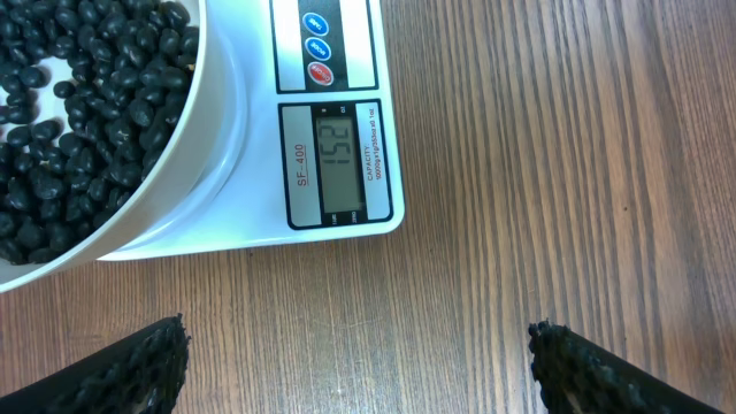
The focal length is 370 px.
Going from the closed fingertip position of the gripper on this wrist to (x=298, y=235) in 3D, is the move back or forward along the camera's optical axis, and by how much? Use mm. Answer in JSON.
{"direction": "forward", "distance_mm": 98}

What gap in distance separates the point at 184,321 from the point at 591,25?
0.302 metres

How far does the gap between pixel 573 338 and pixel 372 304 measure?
13.8cm

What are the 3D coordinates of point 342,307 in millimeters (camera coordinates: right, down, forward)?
(-16, 56, 212)

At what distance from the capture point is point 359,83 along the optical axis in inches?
8.14

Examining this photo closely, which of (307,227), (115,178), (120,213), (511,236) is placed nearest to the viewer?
(120,213)

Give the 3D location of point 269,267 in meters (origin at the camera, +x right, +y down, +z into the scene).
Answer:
(-0.057, 0.034, 0.213)

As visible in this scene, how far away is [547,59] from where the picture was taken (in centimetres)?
22.8

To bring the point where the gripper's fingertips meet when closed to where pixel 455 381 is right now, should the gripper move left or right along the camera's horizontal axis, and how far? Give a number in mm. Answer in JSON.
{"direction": "right", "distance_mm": 50}

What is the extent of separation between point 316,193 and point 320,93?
55 millimetres

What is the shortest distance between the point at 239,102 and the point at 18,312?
17.4 cm

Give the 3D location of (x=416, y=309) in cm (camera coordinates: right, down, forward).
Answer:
(2.7, 5.8, 21.3)

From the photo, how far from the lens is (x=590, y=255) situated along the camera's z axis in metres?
0.218

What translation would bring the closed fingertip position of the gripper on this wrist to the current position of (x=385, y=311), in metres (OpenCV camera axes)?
(0.010, 0.025, 0.117)

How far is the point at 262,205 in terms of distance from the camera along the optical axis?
19.3 cm

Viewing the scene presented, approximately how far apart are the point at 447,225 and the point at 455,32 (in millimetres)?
119

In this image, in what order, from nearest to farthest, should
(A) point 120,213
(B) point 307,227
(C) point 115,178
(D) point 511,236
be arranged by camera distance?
(A) point 120,213 → (C) point 115,178 → (B) point 307,227 → (D) point 511,236

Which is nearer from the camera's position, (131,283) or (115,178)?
(115,178)

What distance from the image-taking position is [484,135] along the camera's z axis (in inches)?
8.77

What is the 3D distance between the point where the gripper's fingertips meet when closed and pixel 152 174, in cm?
7.9

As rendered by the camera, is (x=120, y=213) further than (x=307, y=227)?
No

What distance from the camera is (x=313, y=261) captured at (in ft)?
0.703

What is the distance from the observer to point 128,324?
0.209 m

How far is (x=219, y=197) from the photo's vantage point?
0.192 metres

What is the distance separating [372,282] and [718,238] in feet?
0.684

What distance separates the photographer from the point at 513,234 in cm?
21.8

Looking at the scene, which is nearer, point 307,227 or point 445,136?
point 307,227
